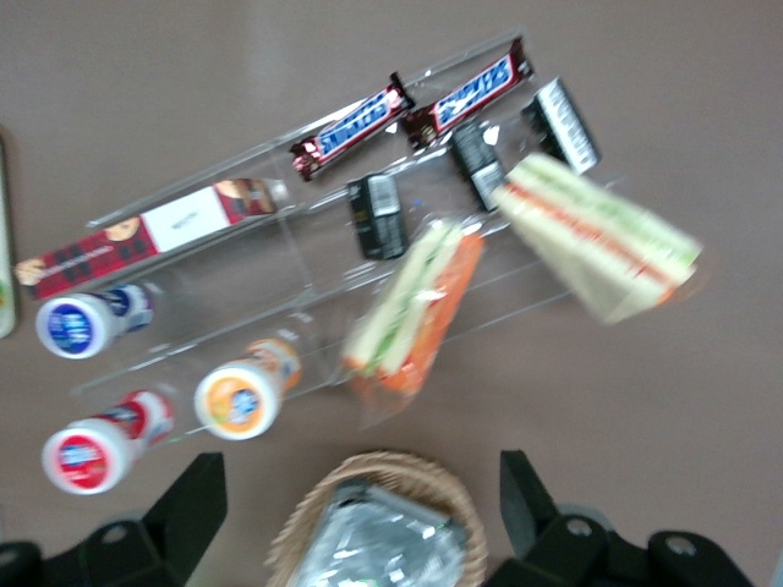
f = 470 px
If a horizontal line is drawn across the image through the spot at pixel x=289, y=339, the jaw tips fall below it.
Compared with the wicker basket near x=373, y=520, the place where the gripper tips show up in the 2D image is higher.
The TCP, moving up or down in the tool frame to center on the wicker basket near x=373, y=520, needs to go 25 centimetres down.
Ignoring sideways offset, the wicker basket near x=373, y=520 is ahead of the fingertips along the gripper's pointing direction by 34 centimetres.
